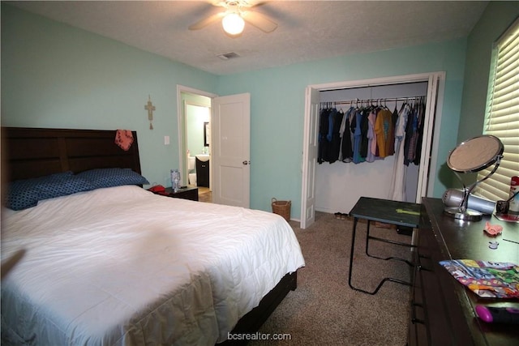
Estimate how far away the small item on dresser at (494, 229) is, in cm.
106.3
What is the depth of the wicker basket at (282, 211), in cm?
372.3
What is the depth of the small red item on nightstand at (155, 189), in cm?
310.3
